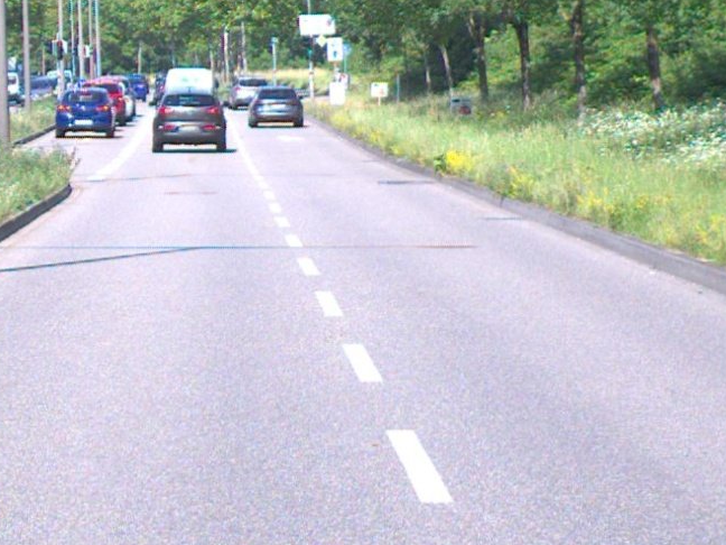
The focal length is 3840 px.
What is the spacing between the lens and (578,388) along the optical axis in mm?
19566

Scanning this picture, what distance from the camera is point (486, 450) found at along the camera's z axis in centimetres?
1619

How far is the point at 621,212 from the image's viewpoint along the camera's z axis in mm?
41215

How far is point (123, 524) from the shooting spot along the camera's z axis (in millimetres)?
13381

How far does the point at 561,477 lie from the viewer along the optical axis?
15.0 m

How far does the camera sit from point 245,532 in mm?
13218

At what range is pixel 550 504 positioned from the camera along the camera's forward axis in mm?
14116
